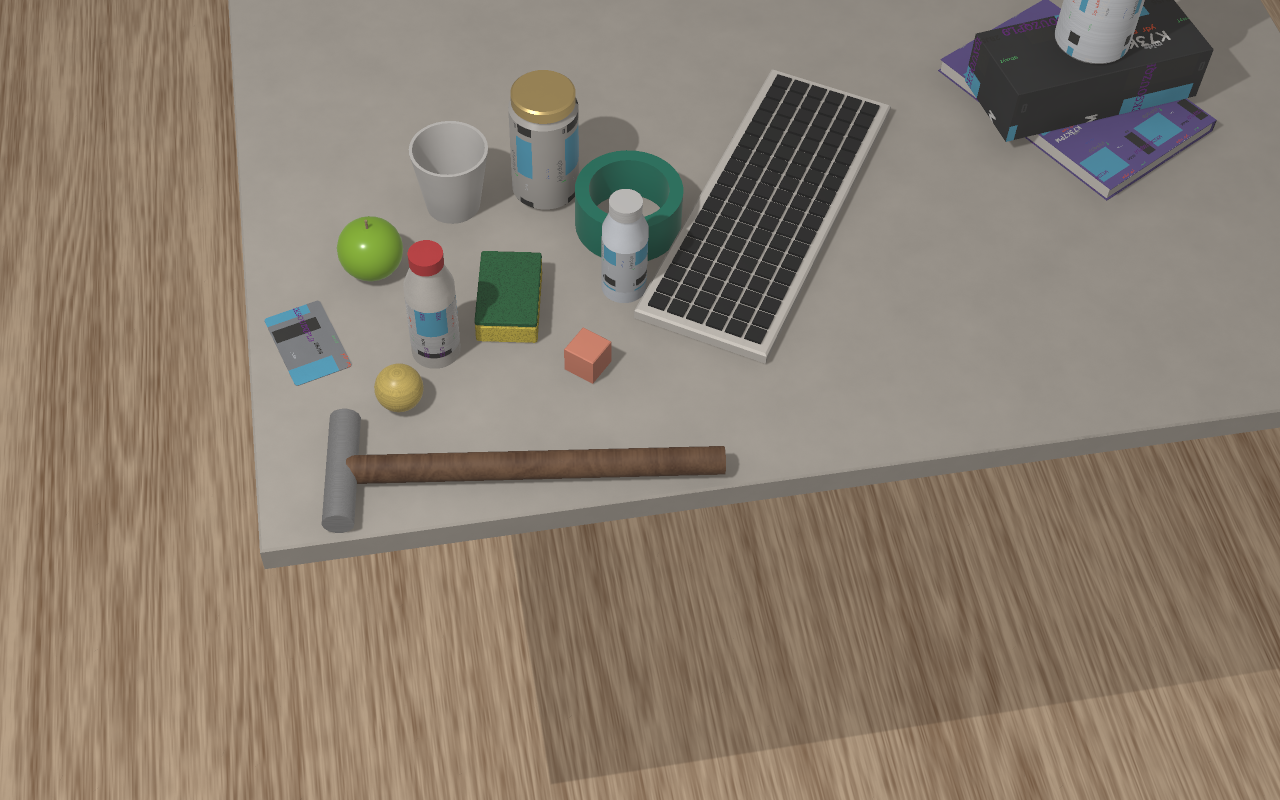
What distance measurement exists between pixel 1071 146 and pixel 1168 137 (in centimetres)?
10.1

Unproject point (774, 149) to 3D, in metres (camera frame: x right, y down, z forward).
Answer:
(0.133, -0.248, 1.694)

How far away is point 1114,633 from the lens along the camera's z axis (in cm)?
237.7

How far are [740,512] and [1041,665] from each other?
0.47m

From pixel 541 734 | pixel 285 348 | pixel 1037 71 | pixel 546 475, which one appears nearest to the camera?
pixel 546 475

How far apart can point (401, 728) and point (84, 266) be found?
3.233ft

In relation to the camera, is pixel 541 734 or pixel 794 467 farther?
pixel 541 734

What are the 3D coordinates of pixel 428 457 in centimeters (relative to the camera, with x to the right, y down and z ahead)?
(-17.9, 4.9, 144.7)

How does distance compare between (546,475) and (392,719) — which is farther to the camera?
(392,719)

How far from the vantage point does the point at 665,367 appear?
1544 mm

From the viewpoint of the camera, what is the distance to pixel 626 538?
96.51 inches

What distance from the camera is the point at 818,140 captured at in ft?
5.58

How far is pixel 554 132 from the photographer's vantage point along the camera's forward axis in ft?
5.15

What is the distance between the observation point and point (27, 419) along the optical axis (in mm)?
2551

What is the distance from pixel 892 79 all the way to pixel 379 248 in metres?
0.58

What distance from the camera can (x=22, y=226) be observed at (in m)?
2.78

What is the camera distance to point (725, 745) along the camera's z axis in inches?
89.02
